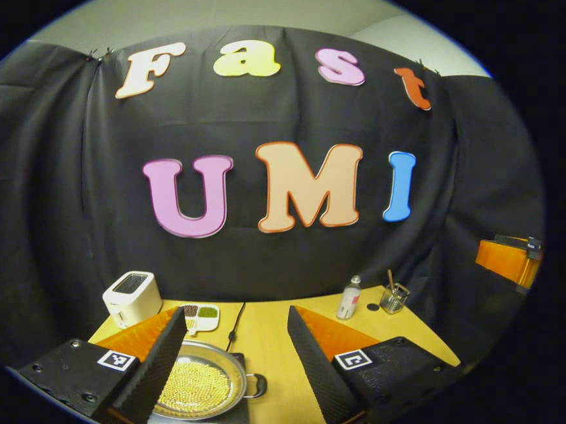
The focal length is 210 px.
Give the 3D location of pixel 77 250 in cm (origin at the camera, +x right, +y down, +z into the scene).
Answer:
(-80.4, 17.7, 50.5)

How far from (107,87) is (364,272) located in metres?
1.39

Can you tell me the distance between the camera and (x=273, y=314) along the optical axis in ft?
2.13

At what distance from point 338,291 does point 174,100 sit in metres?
1.02

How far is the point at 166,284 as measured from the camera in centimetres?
66.0

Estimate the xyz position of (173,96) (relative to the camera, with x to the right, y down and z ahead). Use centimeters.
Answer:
(-34.7, -46.6, 53.5)

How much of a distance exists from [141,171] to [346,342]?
747 mm

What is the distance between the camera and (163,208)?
0.61 metres

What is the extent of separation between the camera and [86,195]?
0.53m

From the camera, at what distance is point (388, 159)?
67.1 centimetres

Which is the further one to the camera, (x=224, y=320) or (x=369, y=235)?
(x=369, y=235)

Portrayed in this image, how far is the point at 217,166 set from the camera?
59.9 centimetres

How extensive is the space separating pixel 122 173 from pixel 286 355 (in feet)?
2.84

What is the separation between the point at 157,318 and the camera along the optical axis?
0.331 ft

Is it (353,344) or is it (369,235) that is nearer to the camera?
(353,344)

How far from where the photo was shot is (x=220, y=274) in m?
0.69

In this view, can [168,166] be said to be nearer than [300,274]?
Yes

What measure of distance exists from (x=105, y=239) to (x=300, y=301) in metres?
0.82

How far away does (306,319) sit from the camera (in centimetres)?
12.0

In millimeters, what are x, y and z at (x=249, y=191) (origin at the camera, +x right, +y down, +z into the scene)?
(-103, -73, 633)

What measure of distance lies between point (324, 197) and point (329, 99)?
0.38 m
